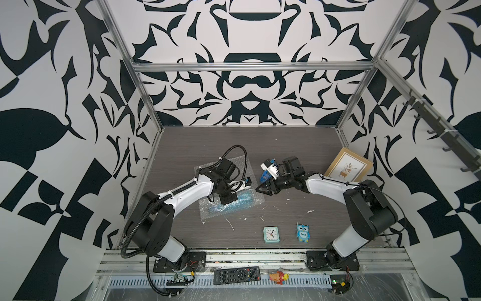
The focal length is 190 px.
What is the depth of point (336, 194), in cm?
55.6
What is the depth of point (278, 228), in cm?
82.7
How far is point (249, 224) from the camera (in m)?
0.856
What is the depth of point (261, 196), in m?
0.866
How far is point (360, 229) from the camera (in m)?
0.488
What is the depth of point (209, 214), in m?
0.840
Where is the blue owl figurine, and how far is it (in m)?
(303, 233), 0.812 m
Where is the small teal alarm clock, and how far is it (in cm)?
(271, 233), 80.7 cm
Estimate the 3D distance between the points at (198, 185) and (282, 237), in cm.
48.1
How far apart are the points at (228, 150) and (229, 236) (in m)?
0.380
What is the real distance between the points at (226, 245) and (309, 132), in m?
0.851
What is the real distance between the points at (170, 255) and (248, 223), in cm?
36.8
